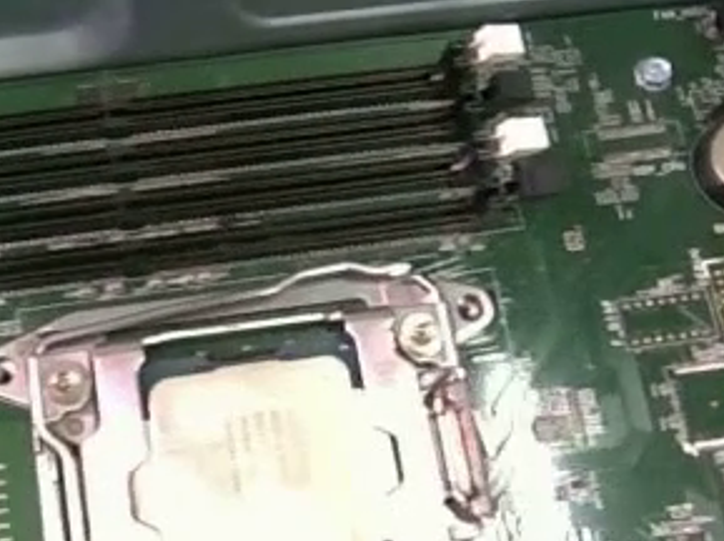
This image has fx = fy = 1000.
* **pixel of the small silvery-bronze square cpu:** [264, 464]
